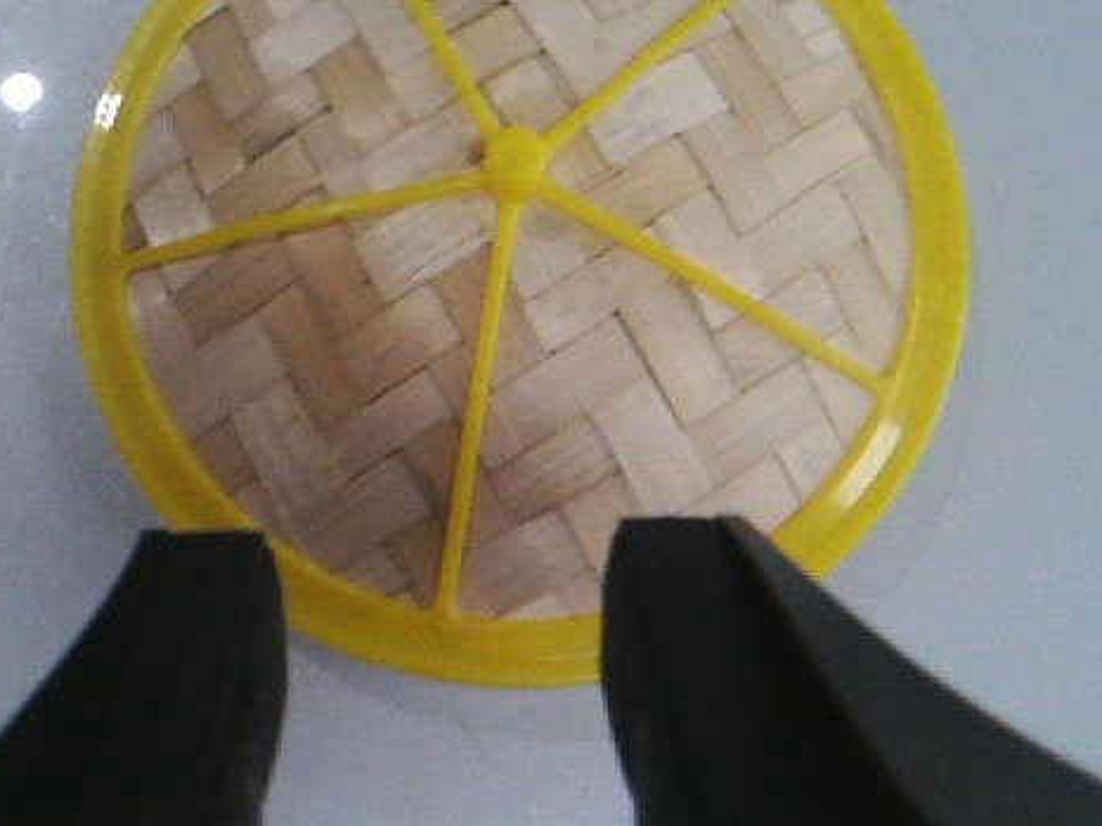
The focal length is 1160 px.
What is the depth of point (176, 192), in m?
0.29
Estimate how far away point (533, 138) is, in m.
0.26
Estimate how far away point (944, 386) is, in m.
0.27
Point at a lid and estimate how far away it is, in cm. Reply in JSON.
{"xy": [519, 240], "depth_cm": 26.4}
